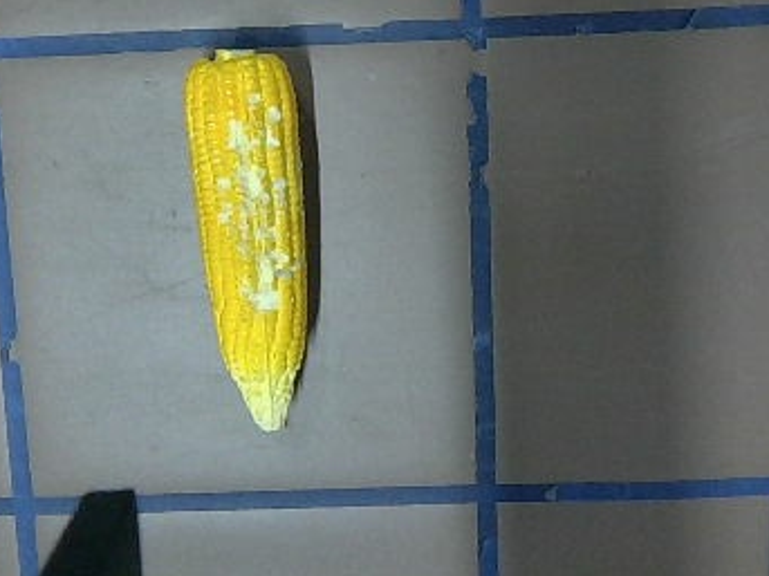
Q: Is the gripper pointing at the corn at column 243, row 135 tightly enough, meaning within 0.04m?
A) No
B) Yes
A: A
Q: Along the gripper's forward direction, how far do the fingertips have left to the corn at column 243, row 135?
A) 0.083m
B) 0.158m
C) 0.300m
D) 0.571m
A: C
